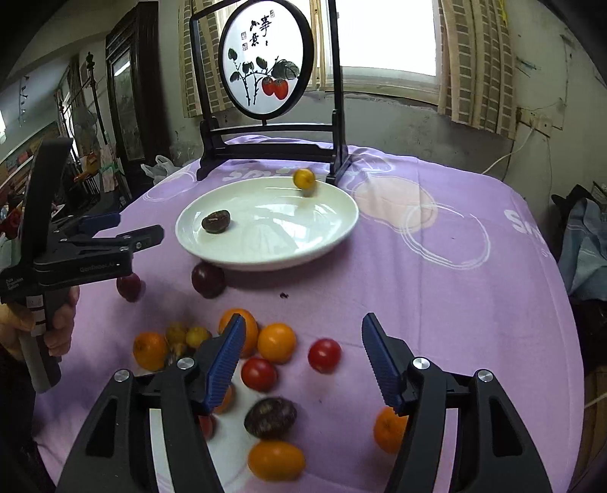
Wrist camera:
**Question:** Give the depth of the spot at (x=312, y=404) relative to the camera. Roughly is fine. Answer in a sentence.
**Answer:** The z-distance from the camera to the spot at (x=312, y=404) is 170 millimetres.

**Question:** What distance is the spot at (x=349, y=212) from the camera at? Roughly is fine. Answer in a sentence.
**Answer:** In camera coordinates, the spot at (x=349, y=212) has a depth of 316 millimetres.

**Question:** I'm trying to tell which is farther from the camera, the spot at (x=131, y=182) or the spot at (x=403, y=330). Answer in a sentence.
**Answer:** When the spot at (x=131, y=182) and the spot at (x=403, y=330) are compared by camera distance, the farther is the spot at (x=131, y=182).

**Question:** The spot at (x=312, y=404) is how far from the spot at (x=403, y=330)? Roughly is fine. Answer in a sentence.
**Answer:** Taking depth into account, the spot at (x=403, y=330) and the spot at (x=312, y=404) are 114 millimetres apart.

